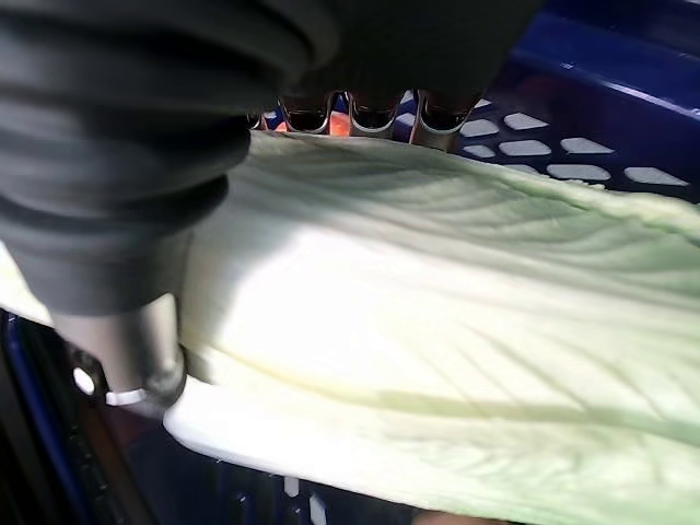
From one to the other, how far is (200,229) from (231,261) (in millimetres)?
12

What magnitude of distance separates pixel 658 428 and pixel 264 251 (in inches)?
4.54

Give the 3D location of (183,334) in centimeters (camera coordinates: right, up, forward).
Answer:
(-4.2, -1.5, 9.5)

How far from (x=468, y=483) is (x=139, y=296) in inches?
4.00

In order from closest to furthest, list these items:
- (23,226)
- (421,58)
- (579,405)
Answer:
(23,226), (421,58), (579,405)

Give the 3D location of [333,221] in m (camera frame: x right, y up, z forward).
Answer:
(0.000, 0.017, 0.097)

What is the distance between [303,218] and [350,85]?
0.035 m

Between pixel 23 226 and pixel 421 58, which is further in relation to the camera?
pixel 421 58

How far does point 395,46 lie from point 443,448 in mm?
102

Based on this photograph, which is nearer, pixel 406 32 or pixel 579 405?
pixel 406 32

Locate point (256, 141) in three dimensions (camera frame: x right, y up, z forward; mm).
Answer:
(-24, 44, 108)

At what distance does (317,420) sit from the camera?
4.06 inches

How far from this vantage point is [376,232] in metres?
0.097

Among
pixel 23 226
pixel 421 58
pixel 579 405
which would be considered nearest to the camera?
pixel 23 226

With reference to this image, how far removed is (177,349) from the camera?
0.084 metres

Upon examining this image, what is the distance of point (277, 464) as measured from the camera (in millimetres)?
107

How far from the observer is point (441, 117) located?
0.105 m

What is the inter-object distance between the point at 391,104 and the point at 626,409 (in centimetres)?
11.0

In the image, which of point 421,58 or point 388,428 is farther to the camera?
point 388,428

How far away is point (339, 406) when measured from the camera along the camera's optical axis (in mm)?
103

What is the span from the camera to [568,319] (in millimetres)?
96

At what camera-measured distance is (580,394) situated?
9.5 centimetres

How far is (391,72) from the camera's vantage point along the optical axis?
74 mm
